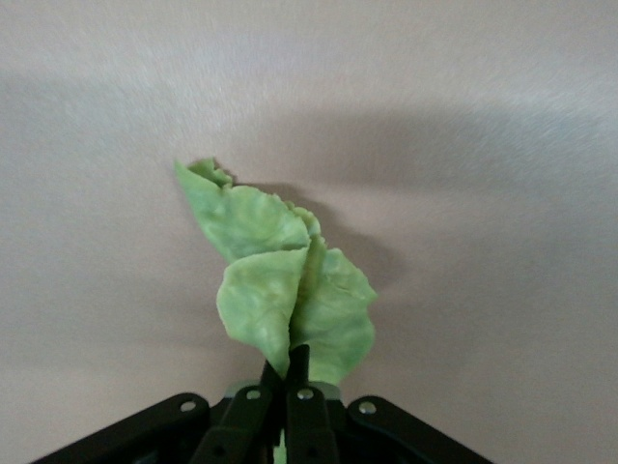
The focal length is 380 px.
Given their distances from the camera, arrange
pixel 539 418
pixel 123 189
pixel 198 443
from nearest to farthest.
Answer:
1. pixel 198 443
2. pixel 123 189
3. pixel 539 418

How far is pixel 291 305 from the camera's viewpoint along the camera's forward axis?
0.139m

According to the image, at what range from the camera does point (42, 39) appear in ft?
0.500

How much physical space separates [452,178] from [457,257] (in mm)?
37

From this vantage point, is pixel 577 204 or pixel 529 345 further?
pixel 529 345

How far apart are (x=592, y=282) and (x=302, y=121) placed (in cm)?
15.5

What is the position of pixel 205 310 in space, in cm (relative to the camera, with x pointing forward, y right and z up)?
(18.6, -5.3, -3.7)

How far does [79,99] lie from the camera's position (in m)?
0.159

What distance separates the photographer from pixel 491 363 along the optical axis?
19.0 cm

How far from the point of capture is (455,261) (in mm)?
175

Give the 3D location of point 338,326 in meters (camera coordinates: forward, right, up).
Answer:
(0.153, 0.011, -0.037)

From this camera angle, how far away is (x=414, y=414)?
0.658ft

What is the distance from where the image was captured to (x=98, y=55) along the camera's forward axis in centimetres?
15.4

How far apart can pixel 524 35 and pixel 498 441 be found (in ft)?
0.661

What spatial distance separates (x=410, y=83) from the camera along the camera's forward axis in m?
0.153

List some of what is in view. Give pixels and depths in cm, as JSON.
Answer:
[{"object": "leaf", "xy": [280, 290], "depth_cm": 13.7}]

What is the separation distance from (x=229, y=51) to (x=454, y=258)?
0.439ft

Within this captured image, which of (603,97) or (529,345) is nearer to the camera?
(603,97)
